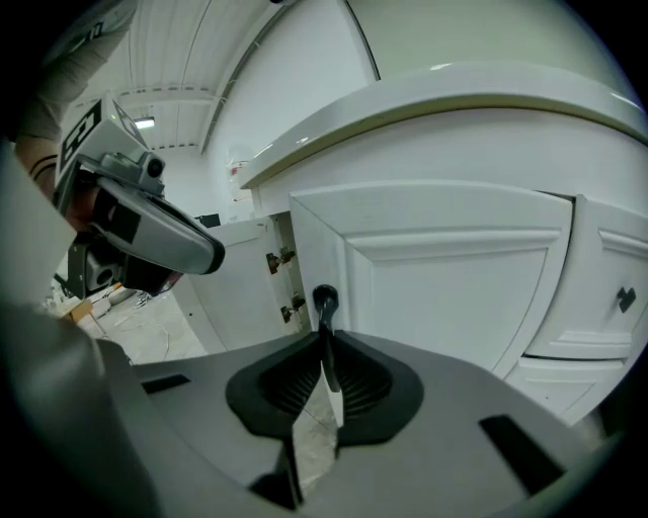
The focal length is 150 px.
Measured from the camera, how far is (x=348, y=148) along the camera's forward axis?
19.5 centimetres

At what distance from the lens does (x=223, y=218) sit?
101.53 inches

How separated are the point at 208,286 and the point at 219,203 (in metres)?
3.09

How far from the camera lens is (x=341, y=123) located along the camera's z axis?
161mm

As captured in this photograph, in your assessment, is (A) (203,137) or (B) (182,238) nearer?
(B) (182,238)

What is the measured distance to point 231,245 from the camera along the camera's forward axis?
1.086 feet

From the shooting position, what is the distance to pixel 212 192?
2813 mm

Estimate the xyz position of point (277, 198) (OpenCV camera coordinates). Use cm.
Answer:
(-11.5, -14.2, 35.0)

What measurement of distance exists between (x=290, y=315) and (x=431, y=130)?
0.56 meters

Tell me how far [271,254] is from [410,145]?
1.315ft

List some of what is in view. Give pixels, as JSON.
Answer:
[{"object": "white cabinet door", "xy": [435, 284]}]

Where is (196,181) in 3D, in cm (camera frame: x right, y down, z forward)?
(-297.7, -175.1, 271.4)

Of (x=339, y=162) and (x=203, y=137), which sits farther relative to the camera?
(x=203, y=137)

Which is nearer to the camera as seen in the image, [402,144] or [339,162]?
[402,144]

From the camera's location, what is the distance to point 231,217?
112.6cm

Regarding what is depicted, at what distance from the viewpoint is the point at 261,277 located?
411mm

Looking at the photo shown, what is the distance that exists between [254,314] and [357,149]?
455 millimetres

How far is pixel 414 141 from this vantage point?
138mm
